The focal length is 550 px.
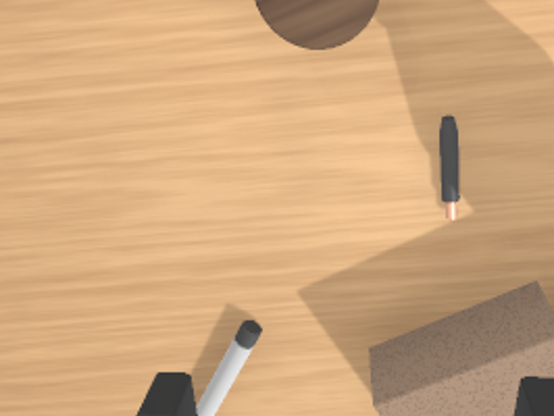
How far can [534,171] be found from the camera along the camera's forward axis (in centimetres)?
25.6

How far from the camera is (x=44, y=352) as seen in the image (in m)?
0.34

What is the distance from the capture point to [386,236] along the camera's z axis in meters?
0.28

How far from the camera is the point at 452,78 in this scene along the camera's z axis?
24.0 cm

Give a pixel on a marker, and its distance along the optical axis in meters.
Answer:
[228,371], 0.321 meters

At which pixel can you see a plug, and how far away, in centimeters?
[448,165], 25.0 centimeters

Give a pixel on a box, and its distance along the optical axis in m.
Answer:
(471, 402), 0.272 m

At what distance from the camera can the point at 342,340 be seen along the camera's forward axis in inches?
12.52

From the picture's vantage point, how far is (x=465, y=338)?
0.28 meters

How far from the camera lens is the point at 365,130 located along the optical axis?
0.839 ft
